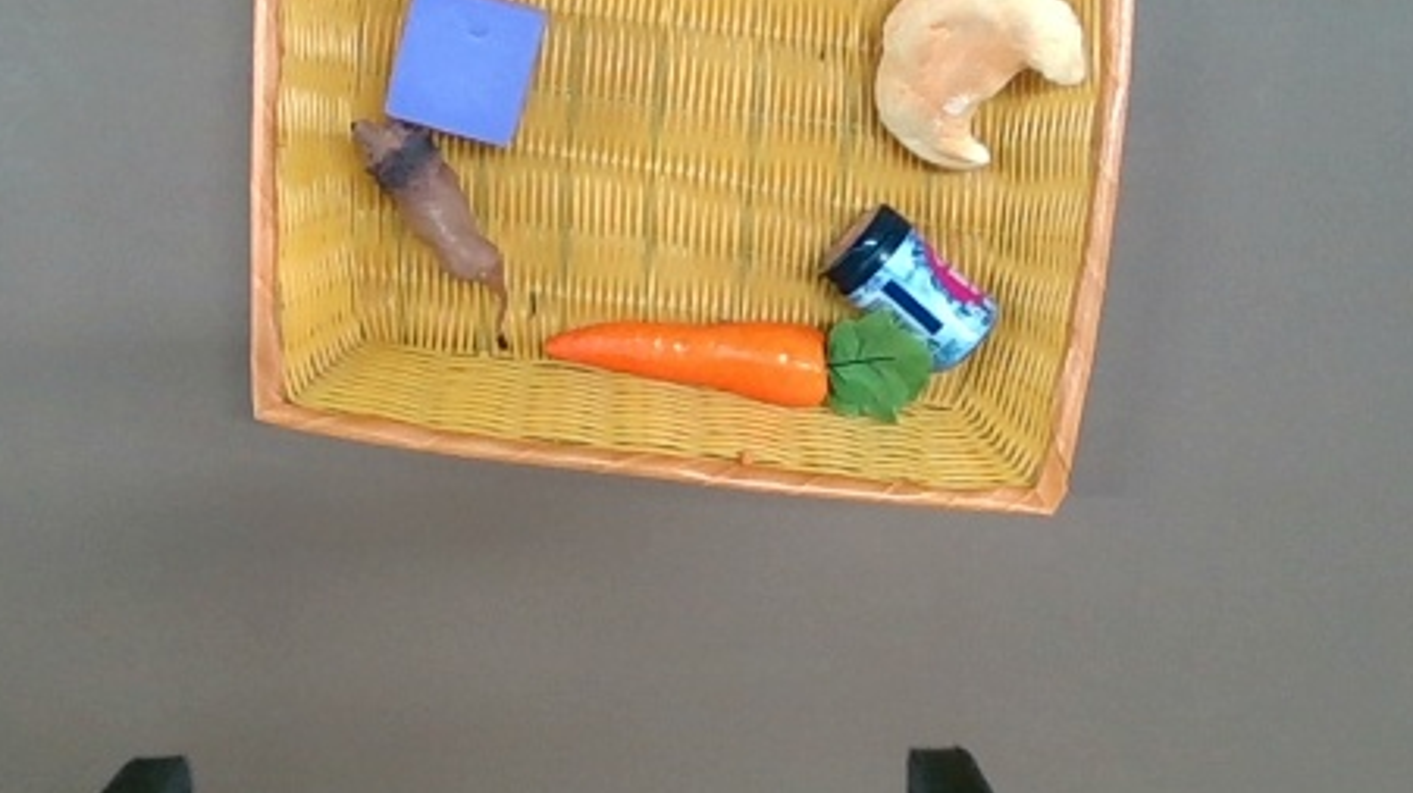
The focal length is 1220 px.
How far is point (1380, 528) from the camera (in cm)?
64.2
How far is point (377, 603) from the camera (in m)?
0.660
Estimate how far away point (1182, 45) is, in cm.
60.3
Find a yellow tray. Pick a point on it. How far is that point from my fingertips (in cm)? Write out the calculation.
Where the fingertips would meet: at (556, 769), depth ≈ 16.4 cm
Yellow tray: at (703, 142), depth ≈ 61.3 cm
Forward = object depth - fingertip depth = 61.3 - 16.4 = 44.9 cm
Right of the fingertips ≈ 4.4 cm
Down from the fingertips ≈ -15.3 cm
Total distance = √(forward² + right² + down²) = √(44.9² + 4.4² + (-15.3)²) = 47.6 cm
